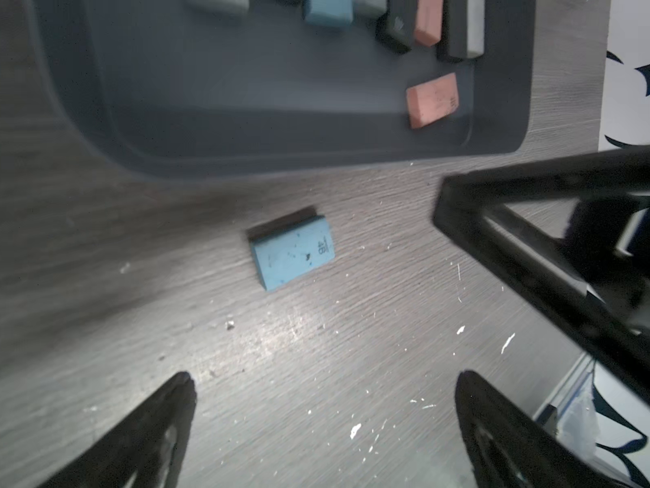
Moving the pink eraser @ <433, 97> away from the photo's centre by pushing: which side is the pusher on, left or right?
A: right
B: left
B
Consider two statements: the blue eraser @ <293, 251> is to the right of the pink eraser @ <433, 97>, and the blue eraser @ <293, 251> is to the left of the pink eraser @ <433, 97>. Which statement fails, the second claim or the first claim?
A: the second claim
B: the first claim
B
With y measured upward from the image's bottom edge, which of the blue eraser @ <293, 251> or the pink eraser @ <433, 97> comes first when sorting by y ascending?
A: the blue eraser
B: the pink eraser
A
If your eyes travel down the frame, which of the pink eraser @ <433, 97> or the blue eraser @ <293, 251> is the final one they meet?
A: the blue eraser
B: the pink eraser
A
